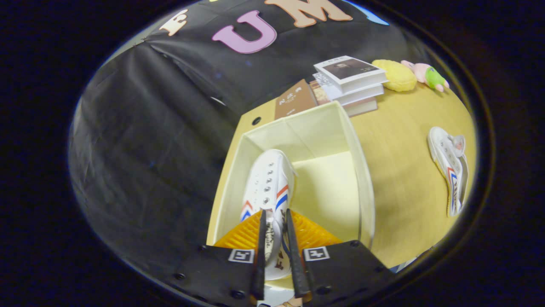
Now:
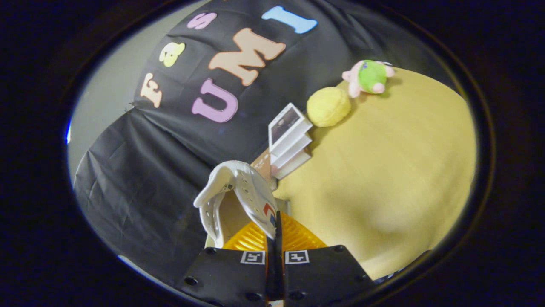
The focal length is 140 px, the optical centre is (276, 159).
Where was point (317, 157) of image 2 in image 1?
[385, 111]
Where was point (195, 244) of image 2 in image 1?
[169, 201]
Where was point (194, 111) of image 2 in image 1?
[215, 37]
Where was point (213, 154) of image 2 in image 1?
[216, 88]
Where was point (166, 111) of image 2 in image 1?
[179, 39]
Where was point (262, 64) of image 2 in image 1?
[324, 18]
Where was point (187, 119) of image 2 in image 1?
[201, 46]
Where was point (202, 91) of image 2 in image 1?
[240, 20]
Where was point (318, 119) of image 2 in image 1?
[391, 79]
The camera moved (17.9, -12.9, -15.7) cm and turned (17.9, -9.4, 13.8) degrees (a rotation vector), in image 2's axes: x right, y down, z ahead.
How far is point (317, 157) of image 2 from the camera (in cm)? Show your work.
Same point in image 1: (385, 111)
Lens distortion: too large to triangulate
Estimated depth ≈ 42.6 cm
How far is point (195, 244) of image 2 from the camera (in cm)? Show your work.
Same point in image 1: (169, 201)
Lens distortion: too large to triangulate
Estimated depth ≈ 71.8 cm
